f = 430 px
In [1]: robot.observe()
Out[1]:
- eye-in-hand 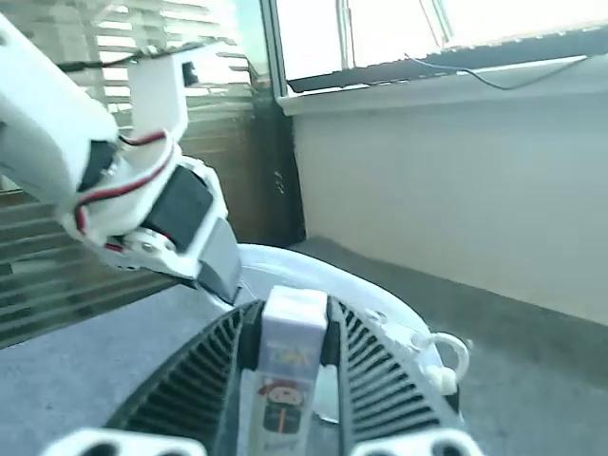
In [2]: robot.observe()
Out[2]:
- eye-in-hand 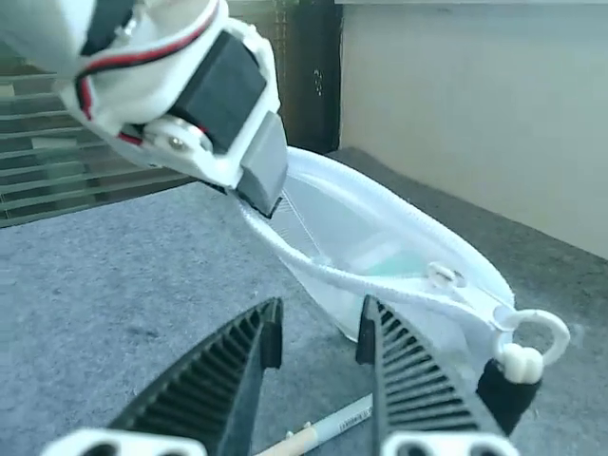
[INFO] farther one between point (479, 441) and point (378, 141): Point (378, 141).
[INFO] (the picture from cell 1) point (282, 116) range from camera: 82.0 centimetres.
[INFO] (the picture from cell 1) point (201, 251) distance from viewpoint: 22.1 centimetres.
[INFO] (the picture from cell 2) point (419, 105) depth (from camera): 61.2 centimetres.
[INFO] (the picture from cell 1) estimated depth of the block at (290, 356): 11.7 centimetres.
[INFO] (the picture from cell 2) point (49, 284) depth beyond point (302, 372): 10.7 centimetres.
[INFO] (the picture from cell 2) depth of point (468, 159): 56.1 centimetres.
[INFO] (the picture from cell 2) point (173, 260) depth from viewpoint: 45.6 centimetres.
